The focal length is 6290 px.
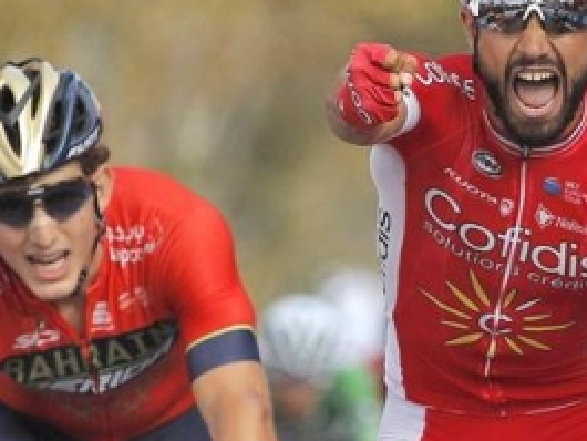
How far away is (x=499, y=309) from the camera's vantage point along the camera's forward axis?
51.8ft

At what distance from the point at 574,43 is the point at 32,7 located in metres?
59.2

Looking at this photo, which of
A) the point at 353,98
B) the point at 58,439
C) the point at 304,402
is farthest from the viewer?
the point at 304,402

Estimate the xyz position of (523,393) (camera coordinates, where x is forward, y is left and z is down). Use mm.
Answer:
(16089, -590, 442)

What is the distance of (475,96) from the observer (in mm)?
15675

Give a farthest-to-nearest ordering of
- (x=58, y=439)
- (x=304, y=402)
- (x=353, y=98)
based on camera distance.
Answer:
(x=304, y=402) > (x=58, y=439) > (x=353, y=98)

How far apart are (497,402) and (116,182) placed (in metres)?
1.49

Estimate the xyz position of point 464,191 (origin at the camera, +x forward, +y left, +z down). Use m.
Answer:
(15.60, -0.42, -0.07)

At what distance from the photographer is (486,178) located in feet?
51.0

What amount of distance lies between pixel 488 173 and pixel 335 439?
1912 centimetres

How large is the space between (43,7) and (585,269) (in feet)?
196

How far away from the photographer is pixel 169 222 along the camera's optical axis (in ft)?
54.7

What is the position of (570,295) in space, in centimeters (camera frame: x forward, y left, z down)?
(1569, -69, 19)

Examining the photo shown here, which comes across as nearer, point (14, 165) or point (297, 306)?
point (14, 165)

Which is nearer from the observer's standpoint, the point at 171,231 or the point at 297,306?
the point at 171,231

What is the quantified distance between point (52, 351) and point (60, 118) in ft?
3.41

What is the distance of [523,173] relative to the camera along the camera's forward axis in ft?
50.8

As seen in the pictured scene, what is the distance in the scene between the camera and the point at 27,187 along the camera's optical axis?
15901mm

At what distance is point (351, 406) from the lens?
34.8 m

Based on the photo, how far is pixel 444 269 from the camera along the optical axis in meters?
15.8

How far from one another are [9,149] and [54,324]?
3.42 ft

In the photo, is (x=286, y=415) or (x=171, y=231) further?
(x=286, y=415)

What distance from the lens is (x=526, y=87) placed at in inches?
597
